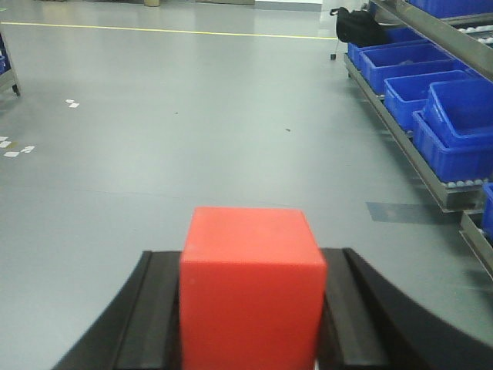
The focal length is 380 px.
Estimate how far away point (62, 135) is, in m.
2.18
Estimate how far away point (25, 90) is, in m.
2.81
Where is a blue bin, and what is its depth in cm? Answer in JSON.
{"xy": [464, 163], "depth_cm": 127.3}
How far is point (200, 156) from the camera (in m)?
2.05
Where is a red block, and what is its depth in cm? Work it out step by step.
Position in the image: (254, 267)
Opposite edges: (180, 288), (323, 288)
Apparent size = 323 − 180 = 143 px
Actual size ≈ 3.2 cm
Distance from the camera = focal length × actual size / apparent size = 380 × 3.2 / 143 = 8.5 cm
